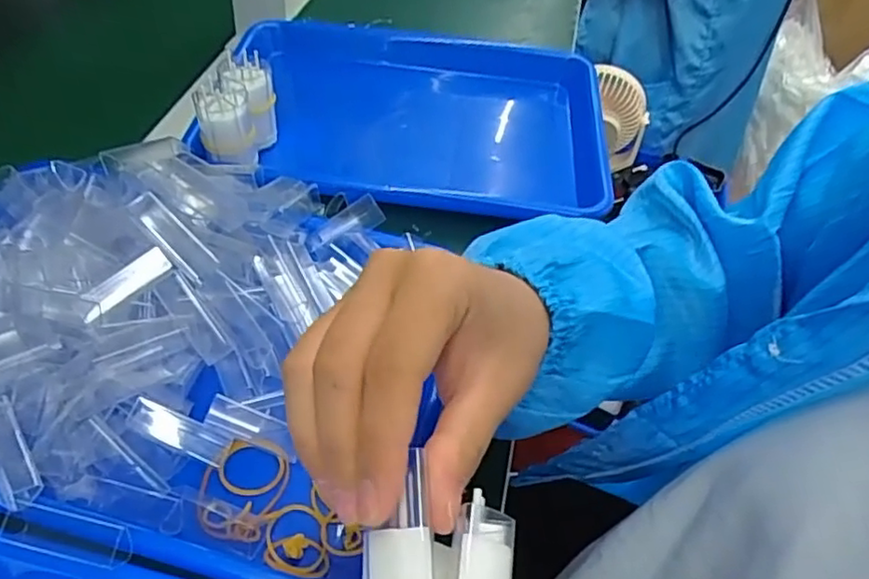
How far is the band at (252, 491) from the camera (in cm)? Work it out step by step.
Edges: (215, 469), (289, 468)
True span ≈ 4.0 cm
Span in the image = √((289 - 215)² + (469 - 468)²) = 74 px
Focal length ≈ 640 px
Depth = focal length · true span / span in the image = 640 · 4.0 / 74 = 34.6 cm
